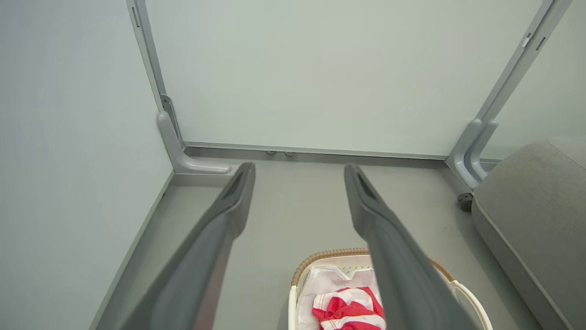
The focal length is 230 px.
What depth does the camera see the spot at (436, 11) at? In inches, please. It's about 20.1 inches away.
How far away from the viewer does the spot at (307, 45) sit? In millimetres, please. 547 millimetres.
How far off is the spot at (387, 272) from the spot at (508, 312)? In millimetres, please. Roughly 701 millimetres in a straight line.
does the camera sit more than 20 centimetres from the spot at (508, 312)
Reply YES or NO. YES
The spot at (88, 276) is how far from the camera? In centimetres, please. It's roughly 32.7 centimetres from the lens.
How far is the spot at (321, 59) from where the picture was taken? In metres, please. 0.570 metres.
